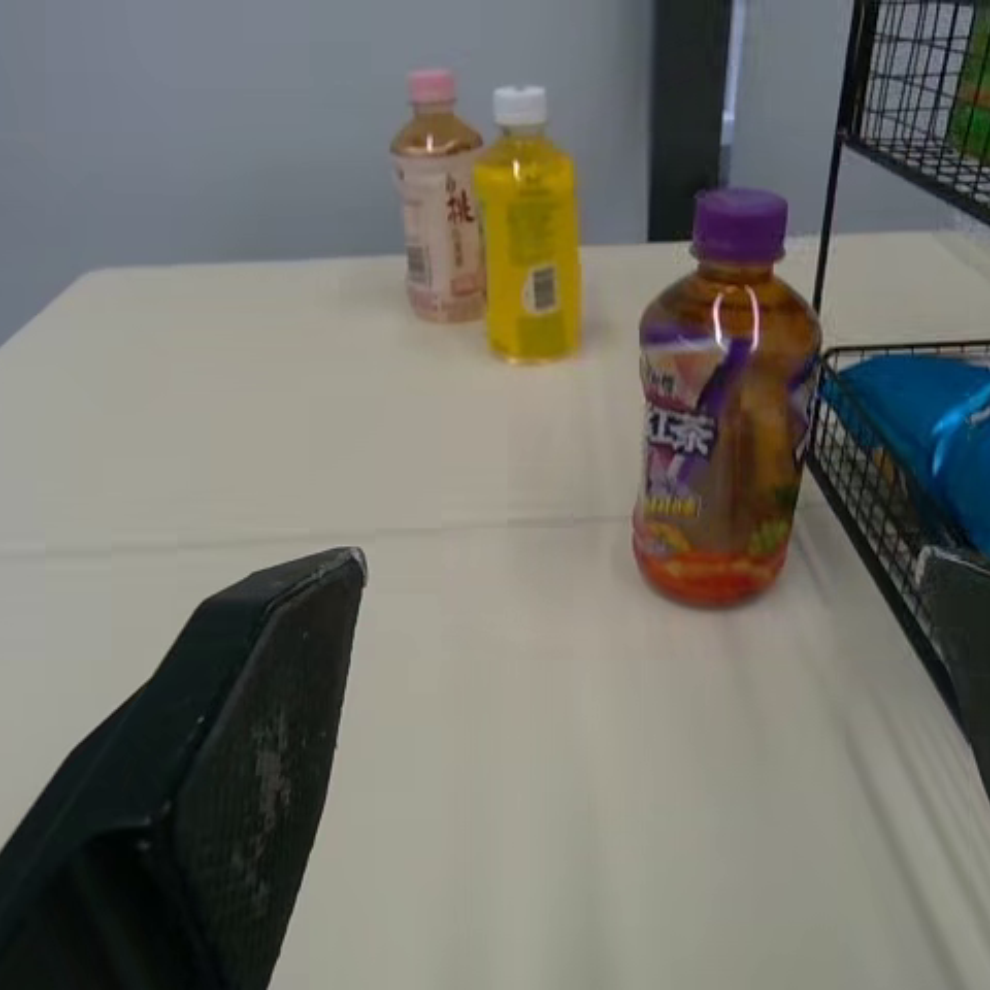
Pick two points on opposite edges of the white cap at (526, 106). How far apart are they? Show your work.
Real size ≈ 2.8 cm
Edges: (493, 106), (545, 106)
Size in the image = 545 - 493 = 52 px
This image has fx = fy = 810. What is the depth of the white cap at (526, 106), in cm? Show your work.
Distance = focal length * real size / size in the image = 810 * 2.8 / 52 = 43.6 cm
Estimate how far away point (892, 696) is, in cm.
29.1
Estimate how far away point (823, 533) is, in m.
0.364
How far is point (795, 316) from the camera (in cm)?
26.8
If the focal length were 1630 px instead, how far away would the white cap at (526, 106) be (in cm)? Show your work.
Distance = focal length * real size / size in the image = 1630 * 2.8 / 52 = 87.8 cm
